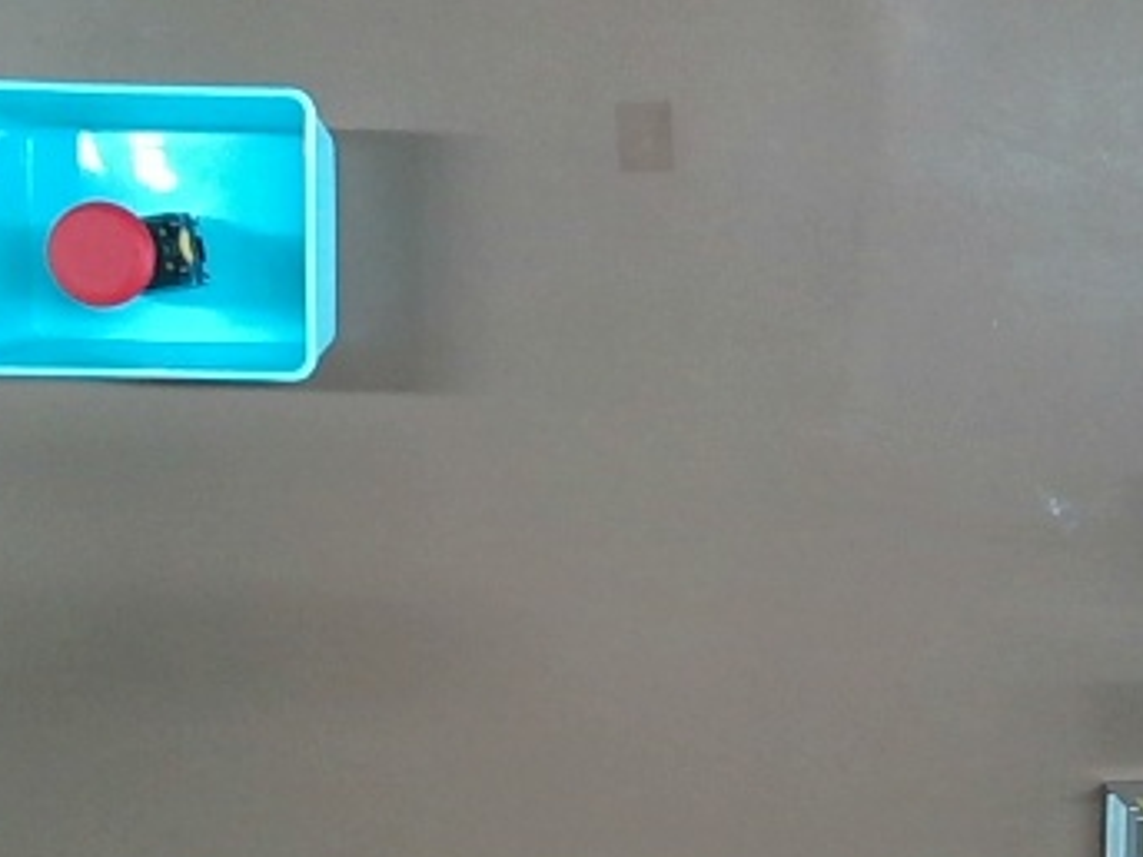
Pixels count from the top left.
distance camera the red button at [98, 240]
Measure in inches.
18.6 in

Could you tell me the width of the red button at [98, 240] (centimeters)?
3.7 cm

